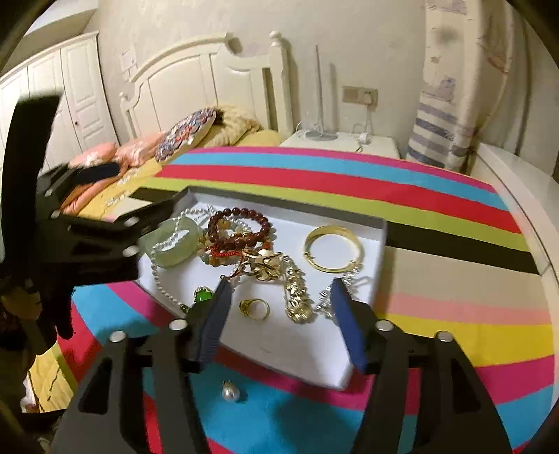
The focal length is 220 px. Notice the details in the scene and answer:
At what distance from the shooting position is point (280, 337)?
0.164m

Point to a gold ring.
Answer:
(255, 309)

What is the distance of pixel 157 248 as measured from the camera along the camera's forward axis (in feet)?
0.739

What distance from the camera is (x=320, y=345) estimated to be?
15.4 centimetres

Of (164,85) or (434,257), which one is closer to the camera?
(434,257)

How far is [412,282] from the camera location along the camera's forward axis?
18.5 centimetres

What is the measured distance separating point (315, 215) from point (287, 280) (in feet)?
0.289

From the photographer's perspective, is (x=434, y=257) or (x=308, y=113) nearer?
(x=434, y=257)

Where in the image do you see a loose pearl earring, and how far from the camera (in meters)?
(231, 391), 0.123 meters

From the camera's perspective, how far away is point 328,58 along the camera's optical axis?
768 mm

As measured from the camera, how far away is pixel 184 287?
21.1 centimetres

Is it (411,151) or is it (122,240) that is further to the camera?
(411,151)

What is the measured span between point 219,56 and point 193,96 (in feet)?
1.154

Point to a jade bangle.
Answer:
(175, 246)

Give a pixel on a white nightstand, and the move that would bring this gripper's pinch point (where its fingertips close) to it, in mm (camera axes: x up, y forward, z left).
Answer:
(349,141), offset (438, 746, -308)

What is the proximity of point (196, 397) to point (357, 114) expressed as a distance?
1.159 metres

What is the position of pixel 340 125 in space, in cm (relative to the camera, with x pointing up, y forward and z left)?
(54.8, 99.2, -30.6)

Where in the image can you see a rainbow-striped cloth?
(489, 342)

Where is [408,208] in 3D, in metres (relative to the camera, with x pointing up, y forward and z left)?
(0.033, 0.270, -0.184)

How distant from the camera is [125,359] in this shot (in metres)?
0.051

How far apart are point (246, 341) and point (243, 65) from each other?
1.222 m

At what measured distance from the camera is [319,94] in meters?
0.866

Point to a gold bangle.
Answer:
(332, 248)
